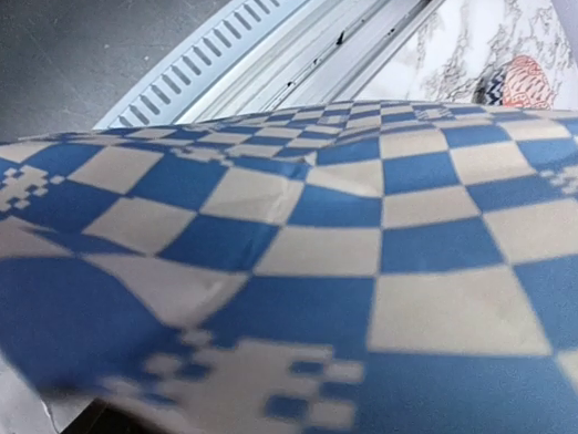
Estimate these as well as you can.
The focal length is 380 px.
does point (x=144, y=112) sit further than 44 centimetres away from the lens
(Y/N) N
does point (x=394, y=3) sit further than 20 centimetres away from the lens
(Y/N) Y
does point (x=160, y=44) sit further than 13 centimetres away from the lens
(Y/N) Y
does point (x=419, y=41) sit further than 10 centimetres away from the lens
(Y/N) Y
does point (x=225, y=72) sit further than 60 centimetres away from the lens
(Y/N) N
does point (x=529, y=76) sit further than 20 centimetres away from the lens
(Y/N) Y
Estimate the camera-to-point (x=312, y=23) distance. 28.8 centimetres
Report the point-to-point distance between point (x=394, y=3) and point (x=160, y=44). 22.3 centimetres
